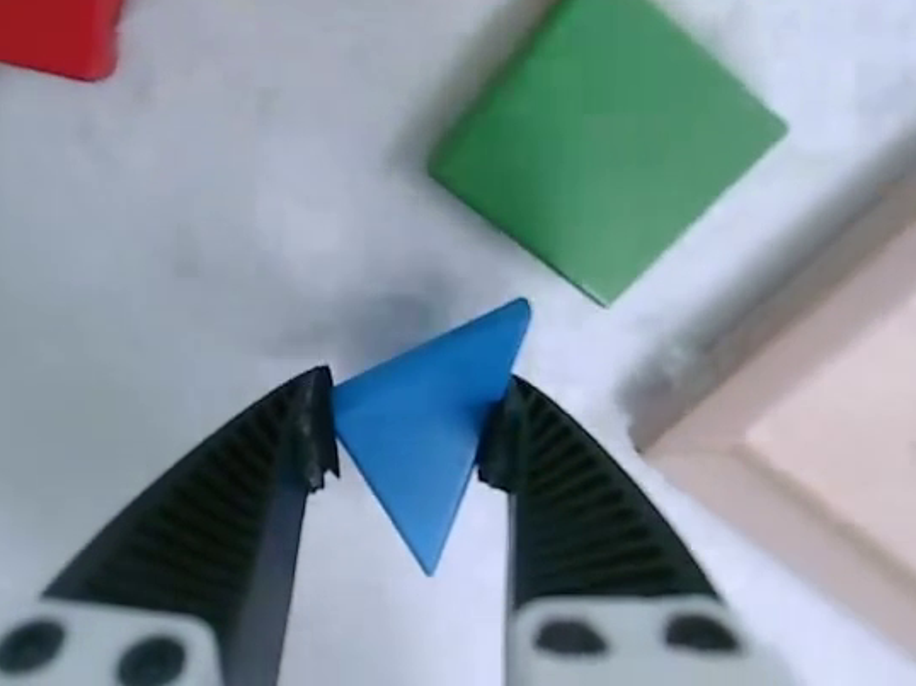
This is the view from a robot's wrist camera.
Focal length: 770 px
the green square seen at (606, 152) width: 3.7 centimetres
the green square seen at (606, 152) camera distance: 11.1 centimetres
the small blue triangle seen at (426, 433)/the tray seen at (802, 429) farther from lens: the tray
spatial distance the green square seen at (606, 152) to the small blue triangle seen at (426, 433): 5.0 centimetres
